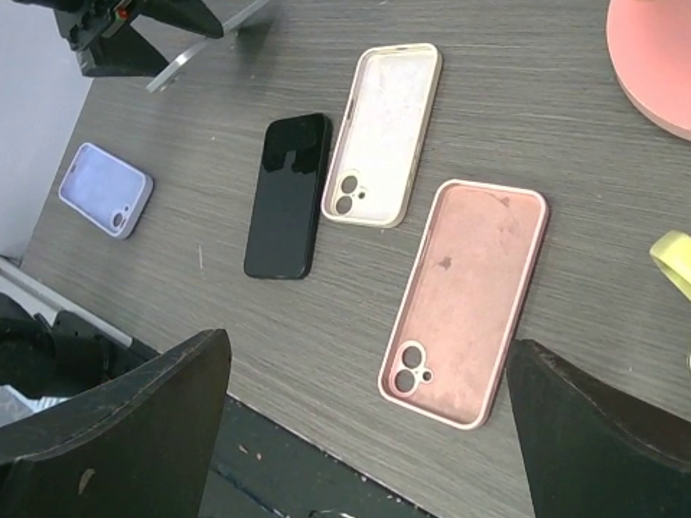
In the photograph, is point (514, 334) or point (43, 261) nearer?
point (514, 334)

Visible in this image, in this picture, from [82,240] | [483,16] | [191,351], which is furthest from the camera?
[82,240]

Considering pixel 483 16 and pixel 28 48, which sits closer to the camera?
pixel 483 16

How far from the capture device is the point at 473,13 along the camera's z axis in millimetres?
445

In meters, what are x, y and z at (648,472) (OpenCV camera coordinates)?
(0.040, 0.028, 0.071)

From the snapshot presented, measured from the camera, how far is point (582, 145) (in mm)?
371

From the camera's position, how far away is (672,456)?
6.9 cm

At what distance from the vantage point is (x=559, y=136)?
0.381m

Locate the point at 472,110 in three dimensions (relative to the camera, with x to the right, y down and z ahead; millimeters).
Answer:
(95, -111, 424)

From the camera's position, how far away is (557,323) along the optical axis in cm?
35.0

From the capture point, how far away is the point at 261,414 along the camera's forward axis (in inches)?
18.30

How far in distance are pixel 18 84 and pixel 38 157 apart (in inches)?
3.80

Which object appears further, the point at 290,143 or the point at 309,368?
the point at 290,143

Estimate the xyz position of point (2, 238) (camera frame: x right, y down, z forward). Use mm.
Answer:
(-467, -27, 790)

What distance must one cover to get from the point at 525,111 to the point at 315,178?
0.179 metres

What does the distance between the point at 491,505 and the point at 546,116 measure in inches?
10.37

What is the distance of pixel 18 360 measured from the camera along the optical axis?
1.584 ft

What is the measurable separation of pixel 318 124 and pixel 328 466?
28.2 cm

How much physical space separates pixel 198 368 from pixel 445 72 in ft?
1.240

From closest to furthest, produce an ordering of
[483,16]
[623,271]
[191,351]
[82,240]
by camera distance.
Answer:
[191,351] → [623,271] → [483,16] → [82,240]

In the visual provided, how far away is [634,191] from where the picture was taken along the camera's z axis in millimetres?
344

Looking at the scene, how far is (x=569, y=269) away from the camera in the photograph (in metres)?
0.355

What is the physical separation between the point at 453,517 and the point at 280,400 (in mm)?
167
